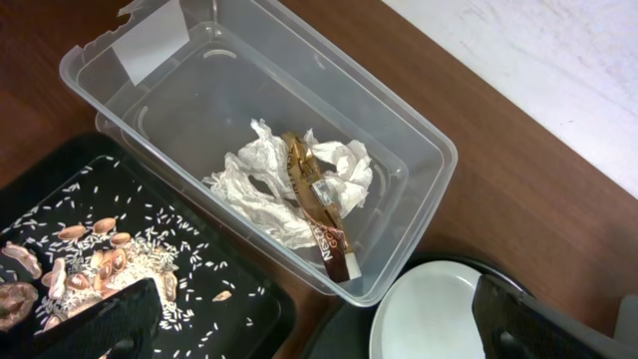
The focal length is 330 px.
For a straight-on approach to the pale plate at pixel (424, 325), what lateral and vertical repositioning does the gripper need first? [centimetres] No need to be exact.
12 cm right and 24 cm down.
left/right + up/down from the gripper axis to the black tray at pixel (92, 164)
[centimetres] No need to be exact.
23 cm left and 6 cm down.
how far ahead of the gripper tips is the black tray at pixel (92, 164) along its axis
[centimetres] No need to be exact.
23 cm.
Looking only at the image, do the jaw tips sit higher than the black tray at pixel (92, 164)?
No.
